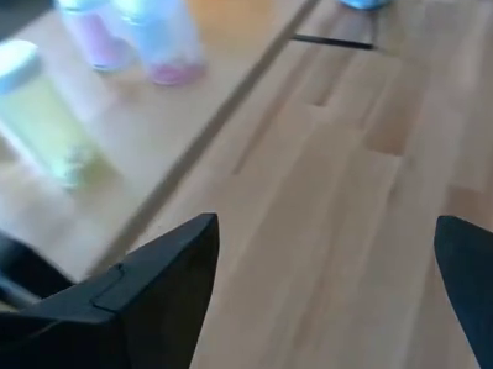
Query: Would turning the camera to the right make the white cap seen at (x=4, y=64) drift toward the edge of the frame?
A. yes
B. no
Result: A
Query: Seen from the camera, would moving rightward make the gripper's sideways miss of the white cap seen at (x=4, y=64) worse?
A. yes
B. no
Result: A
